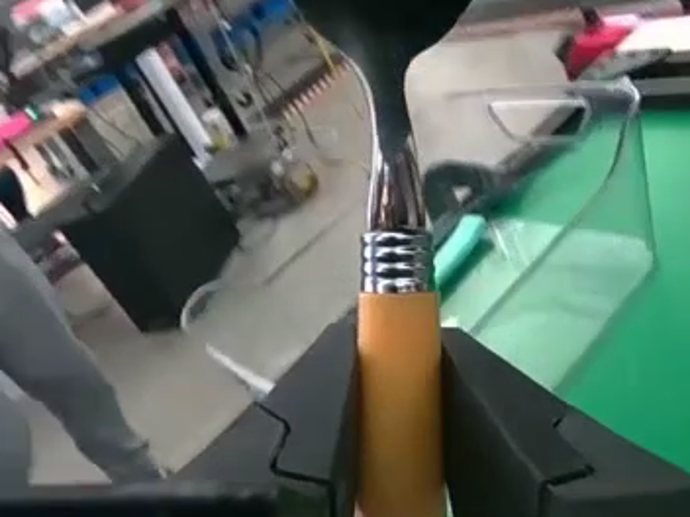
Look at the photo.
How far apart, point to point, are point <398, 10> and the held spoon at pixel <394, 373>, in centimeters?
Around 5.6 centimeters.

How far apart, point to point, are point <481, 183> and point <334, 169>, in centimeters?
Around 259.7 centimeters.

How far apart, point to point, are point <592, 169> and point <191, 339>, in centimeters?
Around 206.6 centimeters.

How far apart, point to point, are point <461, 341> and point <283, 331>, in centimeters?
Around 207.2 centimeters.

